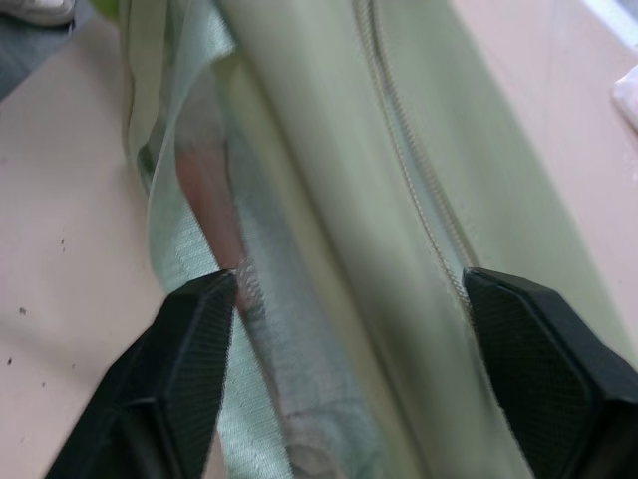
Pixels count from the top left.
What's the length of the vector from the surface at (x=524, y=147) to the surface at (x=587, y=274) in mm? Digits only.
43
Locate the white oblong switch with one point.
no white oblong switch in view
Estimate how far the surface at (x=341, y=252) lies from the surface at (x=297, y=134) in the physical scene. Answer in mm. Digits only.
28
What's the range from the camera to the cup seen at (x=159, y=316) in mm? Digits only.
not in the image
